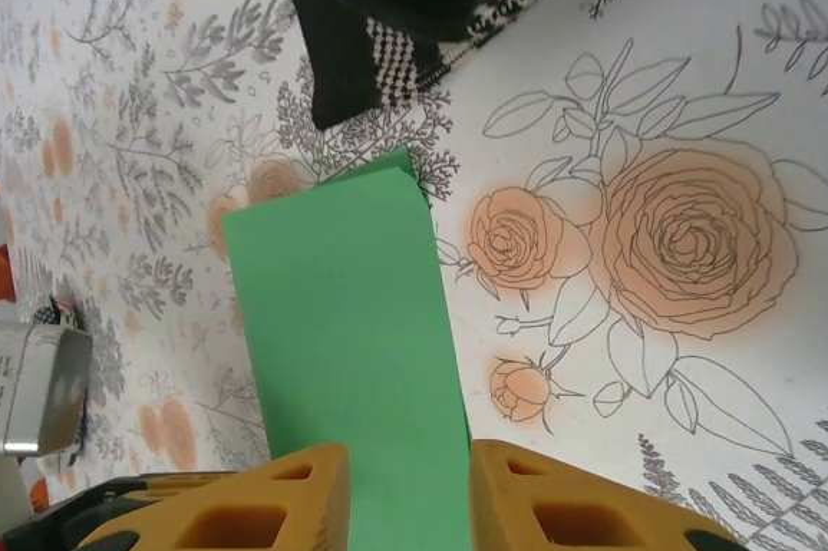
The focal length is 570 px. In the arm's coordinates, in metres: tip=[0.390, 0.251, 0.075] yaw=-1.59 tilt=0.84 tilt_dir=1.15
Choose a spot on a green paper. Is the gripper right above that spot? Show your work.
Green paper: pixel (336, 270)
Where the gripper would land: (587, 380)
Gap right in the image ≈ -0.085 m
Gap up in the image ≈ 0.017 m
Image right, in the arm's axes = (cos(yaw), sin(yaw)) = (cos(-1.59), sin(-1.59)) = (-0.019, -1.000)
Image up, in the arm's axes = (-sin(yaw), cos(yaw)) = (1.000, -0.019)
Move = gap right * image right + gap up * image up = -0.085 * (-0.019, -1.000) + 0.017 * (1.000, -0.019) = (0.019, 0.085) m
Target = tip + move = (0.390, 0.251) + (0.019, 0.085) = (0.409, 0.336) m
Distance to move = sqrt(0.019^2 + 0.085^2) = 0.087 m
Lined up (within 0.02 m)? 0.087 >= 0.02, so no
